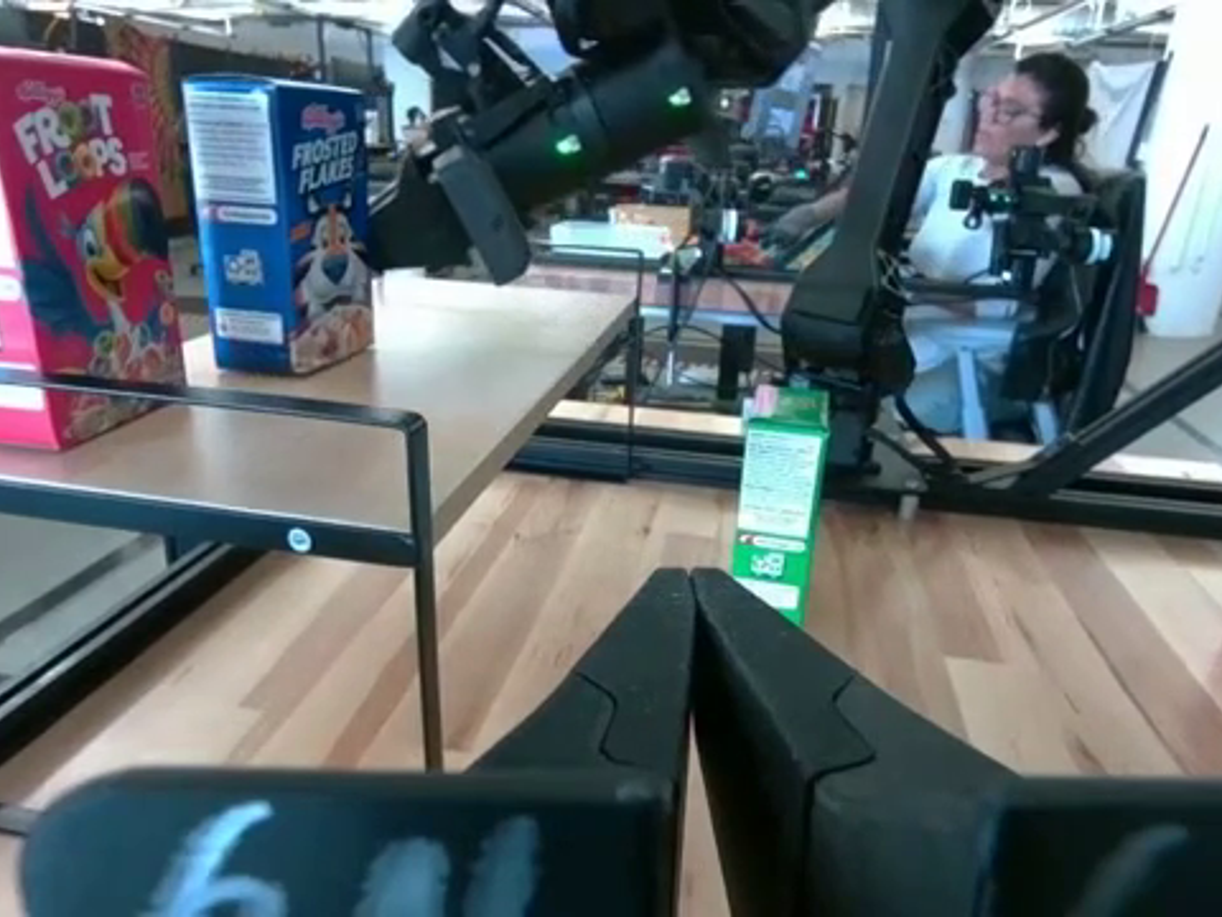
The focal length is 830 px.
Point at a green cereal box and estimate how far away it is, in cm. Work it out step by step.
Position in the image: (787, 411)
Endpoints: (740, 500), (819, 509)
Apparent span = √((819 − 740)² + (509 − 500)²) = 80 px
True span ≈ 4.1 cm
Distance = focal length × true span ÷ apparent span = 830 × 4.1 ÷ 80 = 42.5 cm
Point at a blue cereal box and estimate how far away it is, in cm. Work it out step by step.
Position in the image: (273, 131)
Endpoints: (272, 79), (286, 374)
Apparent span = √((286 − 272)² + (374 − 79)²) = 295 px
True span ≈ 12.1 cm
Distance = focal length × true span ÷ apparent span = 830 × 12.1 ÷ 295 = 34.0 cm
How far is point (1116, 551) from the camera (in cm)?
57.9
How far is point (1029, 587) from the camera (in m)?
0.526
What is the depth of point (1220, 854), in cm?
3.6
